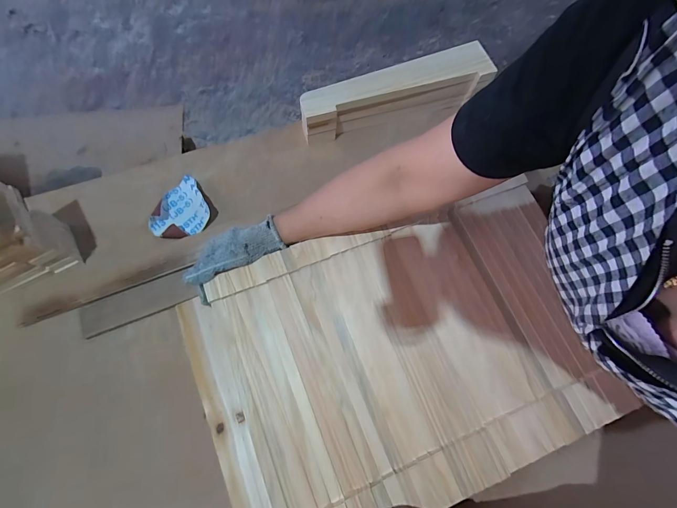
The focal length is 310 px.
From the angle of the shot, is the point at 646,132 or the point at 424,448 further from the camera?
the point at 424,448

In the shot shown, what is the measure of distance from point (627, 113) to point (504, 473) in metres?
0.372

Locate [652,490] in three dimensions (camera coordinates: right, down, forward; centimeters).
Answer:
(38.7, 29.2, 38.1)

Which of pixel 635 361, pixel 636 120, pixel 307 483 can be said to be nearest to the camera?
pixel 636 120

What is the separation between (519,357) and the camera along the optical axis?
398 mm

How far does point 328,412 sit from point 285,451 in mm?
67

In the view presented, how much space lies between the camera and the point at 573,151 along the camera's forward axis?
22.1cm

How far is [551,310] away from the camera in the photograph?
1.347 feet

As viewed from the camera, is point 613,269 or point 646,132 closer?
point 646,132

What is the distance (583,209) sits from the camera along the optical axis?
0.237 m

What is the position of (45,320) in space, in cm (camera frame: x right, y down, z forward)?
(-42.0, 9.6, 44.3)

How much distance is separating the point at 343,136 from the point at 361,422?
1.558ft

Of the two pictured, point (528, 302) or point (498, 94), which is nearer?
point (498, 94)

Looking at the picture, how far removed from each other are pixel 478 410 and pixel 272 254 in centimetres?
32.6

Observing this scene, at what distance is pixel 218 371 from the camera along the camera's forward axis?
42.4 centimetres

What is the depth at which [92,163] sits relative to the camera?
901 millimetres

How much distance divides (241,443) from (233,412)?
3.8cm

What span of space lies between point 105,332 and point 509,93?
1.843ft

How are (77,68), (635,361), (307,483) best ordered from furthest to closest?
(77,68), (307,483), (635,361)

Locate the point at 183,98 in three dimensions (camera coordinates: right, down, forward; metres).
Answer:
(-0.770, -0.775, 1.542)

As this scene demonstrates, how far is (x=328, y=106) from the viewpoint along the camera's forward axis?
0.506 m

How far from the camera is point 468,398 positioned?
15.22 inches

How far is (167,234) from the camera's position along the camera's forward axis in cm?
49.9
